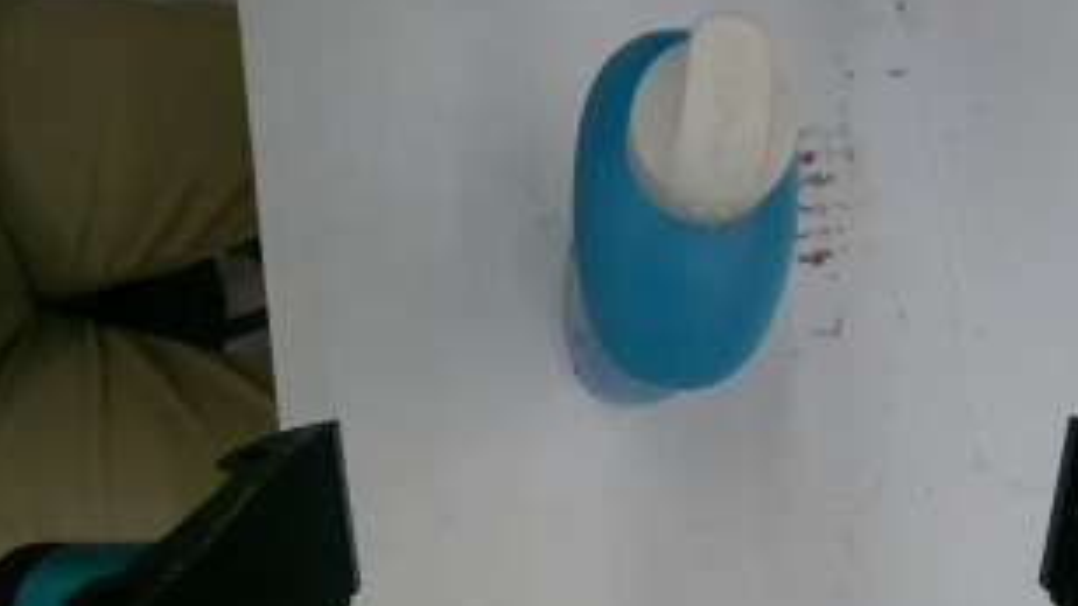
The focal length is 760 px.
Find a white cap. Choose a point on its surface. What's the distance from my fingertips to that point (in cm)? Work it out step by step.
Where the fingertips would meet: at (675, 446), depth ≈ 11.2 cm
White cap: at (712, 134), depth ≈ 13.9 cm
Forward = object depth − fingertip depth = 13.9 − 11.2 = 2.7 cm
Right of the fingertips ≈ 0.9 cm
Down from the fingertips ≈ -5.5 cm
Total distance = √(forward² + right² + down²) = √(2.7² + 0.9² + (-5.5)²) = 6.2 cm
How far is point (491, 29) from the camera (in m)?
0.33
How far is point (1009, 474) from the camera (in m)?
0.34
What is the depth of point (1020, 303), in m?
0.35
